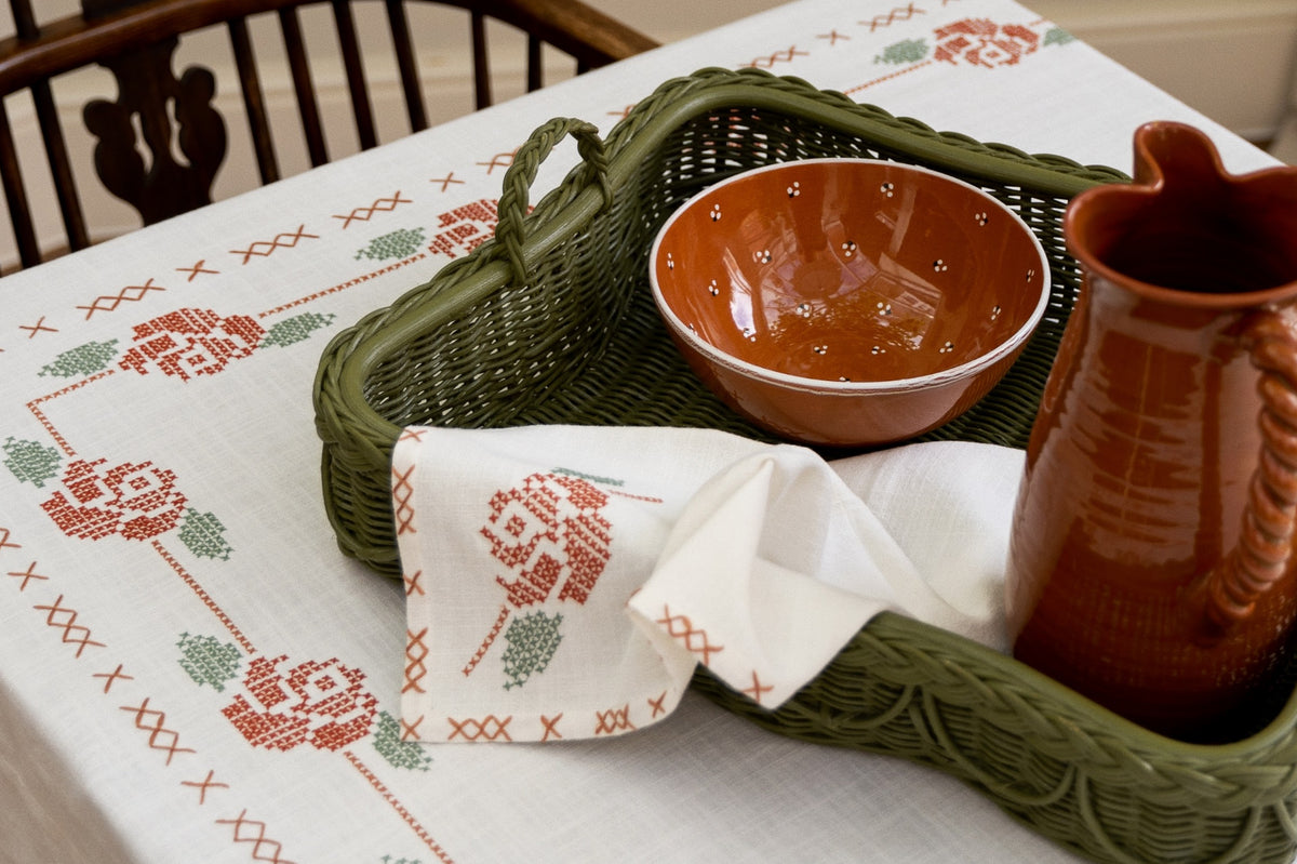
How far into the scene is the woven wicker handle at (527, 176), counting from the camera?
A) 345 cm B) 245 cm C) 123 cm D) 173 cm

C)

What's the distance from my viewpoint to pixel (761, 204)?
A) 91 cm B) 138 cm

B)

Order the orange ceramic bowl at (848, 294) and the bowl rim by distance to the camera: which is closest?
A) the orange ceramic bowl B) the bowl rim

B)

What distance separates the white linen napkin at (667, 566) from the camera?
A) 104 cm B) 53 cm C) 28 cm

A)

how far away is the bowl rim at (851, 385) from the orange ceramic bowl at (848, 294)
A) 11 cm B) 58 cm C) 34 cm D) 19 cm

D)

Find the real distance, not the image one, between the woven wicker handle at (527, 176) and the white linen napkin at (667, 566).
A) 18 cm B) 11 cm C) 48 cm D) 29 cm

D)

What's the camera depth reading for pixel (114, 435)?
A) 131 cm B) 228 cm

A)

Please report the distance between the lens and pixel (29, 501).
A) 126 cm B) 66 cm C) 35 cm

A)

